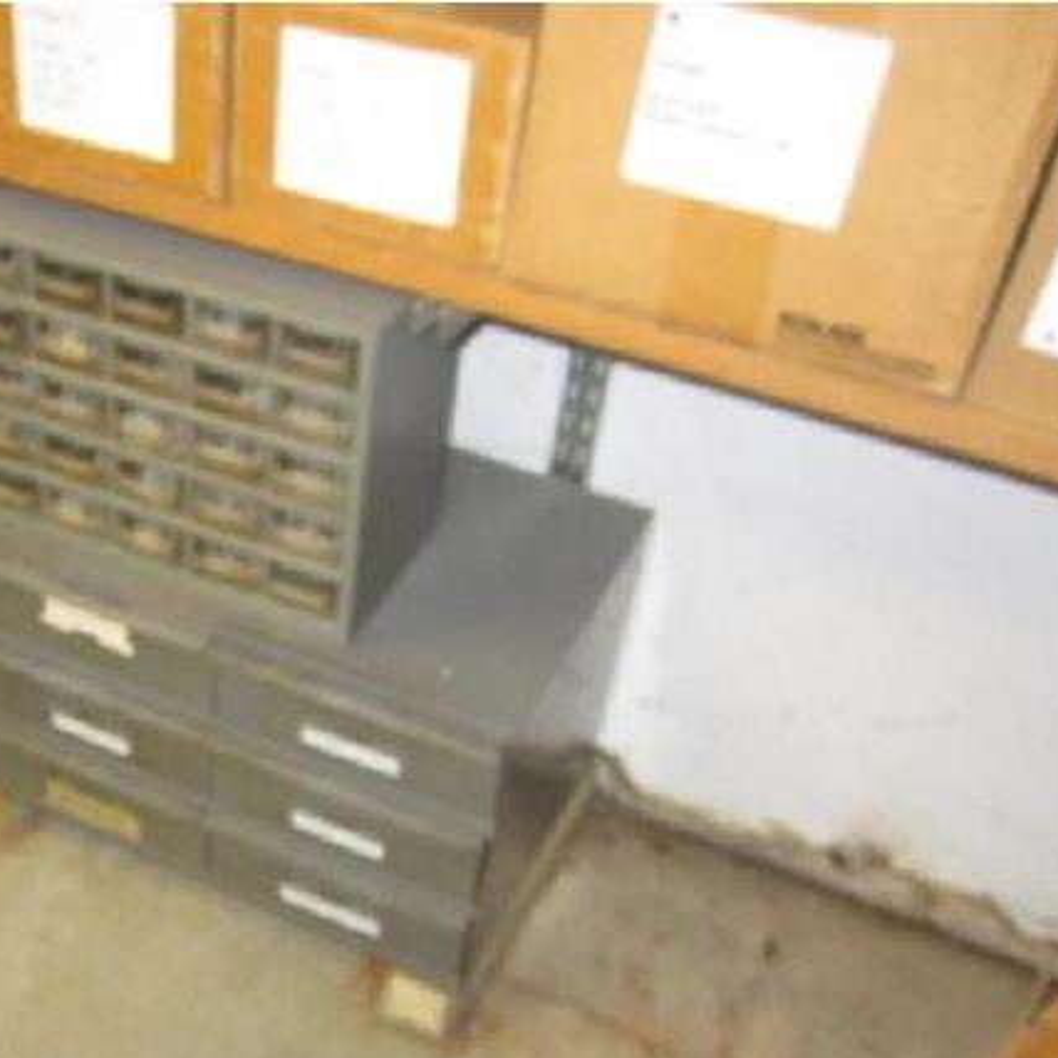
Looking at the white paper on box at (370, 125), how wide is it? 0.28m
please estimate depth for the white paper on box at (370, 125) 3.12m
